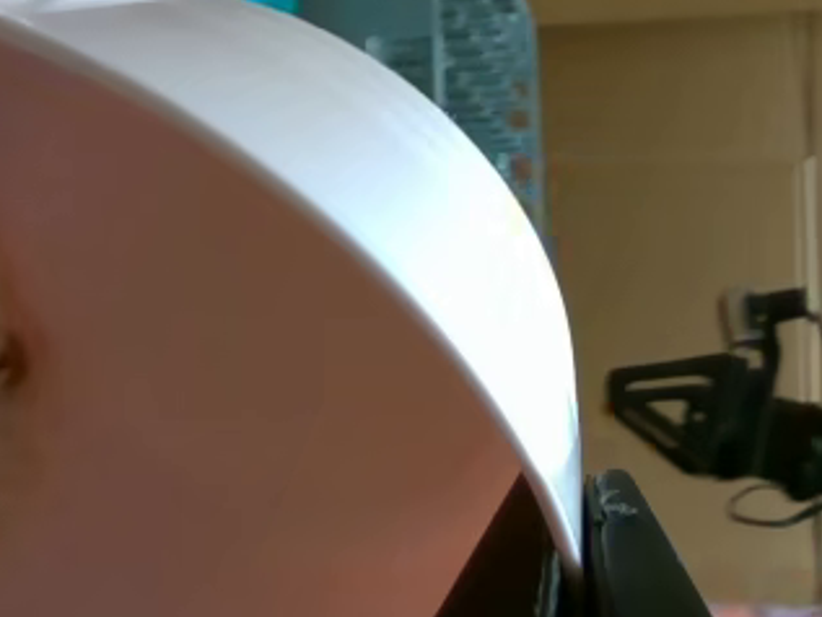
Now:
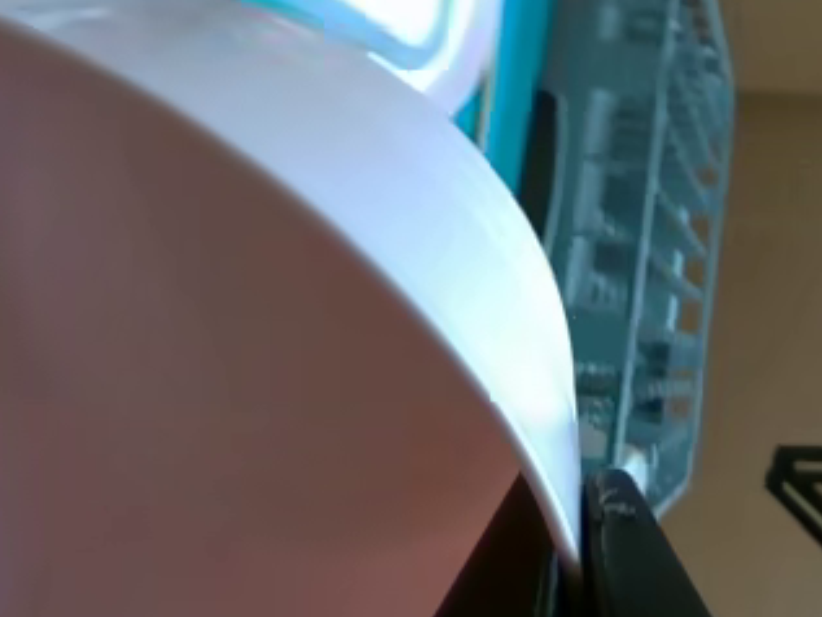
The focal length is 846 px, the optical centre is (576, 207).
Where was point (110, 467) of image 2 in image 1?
out of view
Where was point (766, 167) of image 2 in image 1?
[579, 101]
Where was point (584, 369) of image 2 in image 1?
hidden
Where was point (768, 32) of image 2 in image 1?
out of view
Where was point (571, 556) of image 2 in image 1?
on the gripper
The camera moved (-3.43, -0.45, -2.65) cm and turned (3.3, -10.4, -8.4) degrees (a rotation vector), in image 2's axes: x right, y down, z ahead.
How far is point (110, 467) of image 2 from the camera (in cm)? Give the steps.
Match in image 1: out of view, so can't triangulate
Depth ≈ 13.7 cm
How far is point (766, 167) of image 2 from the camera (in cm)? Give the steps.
Match in image 1: (579, 101)
Lens distortion: small
Without the rotation = (579, 101) rotated by (-3.3, 10.4, 8.4) degrees = (746, 162)
Disparity in x = 746 - 766 = -20 px
Pixels from centre = 746 - 576 = 170 px
Depth = (focal length × move right - pixels from centre × move ahead) / disparity = (846 × (-3.43) - 170 × (-2.65)) / (-20) = (-2901.78 - (-450.5)) / (-20) = -2451.28 / (-20) = 122.6 cm
